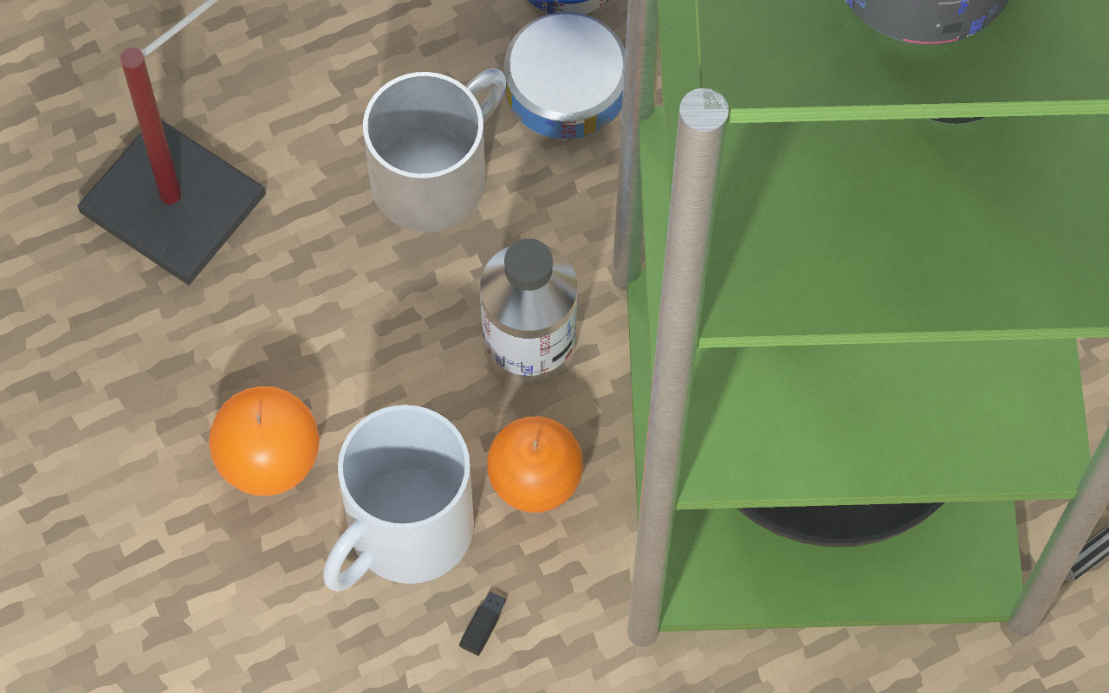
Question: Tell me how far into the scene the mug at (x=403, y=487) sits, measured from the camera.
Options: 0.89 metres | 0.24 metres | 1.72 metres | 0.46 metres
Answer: 1.72 metres

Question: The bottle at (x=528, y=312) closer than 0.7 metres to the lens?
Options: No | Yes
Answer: No

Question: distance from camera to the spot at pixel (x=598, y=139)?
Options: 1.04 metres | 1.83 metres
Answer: 1.83 metres

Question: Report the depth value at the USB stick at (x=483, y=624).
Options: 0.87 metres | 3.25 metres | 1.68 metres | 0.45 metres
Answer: 1.68 metres

